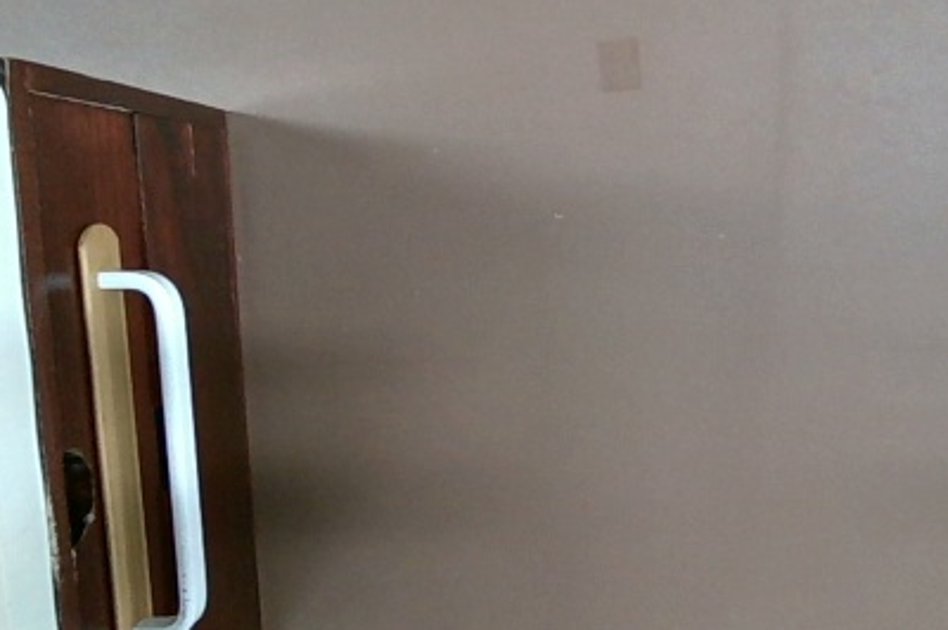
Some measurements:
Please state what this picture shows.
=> The picture shows a dark reddish-brown wooden panel with a pale handle on a gold-coloured plate, beside a plain greyish-brown surface.
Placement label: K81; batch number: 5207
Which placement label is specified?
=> K81
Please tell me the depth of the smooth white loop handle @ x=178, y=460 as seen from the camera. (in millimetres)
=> 442
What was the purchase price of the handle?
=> The photo cannot show that.
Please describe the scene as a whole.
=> A dark reddish-brown wooden panel stands at the left, fitted with a gold-coloured plate and a pale, curved handle. A plain greyish-brown surface with soft shadows and a small, darker rectangular patch fills most of the view. A bright, pale strip is visible along the left edge.
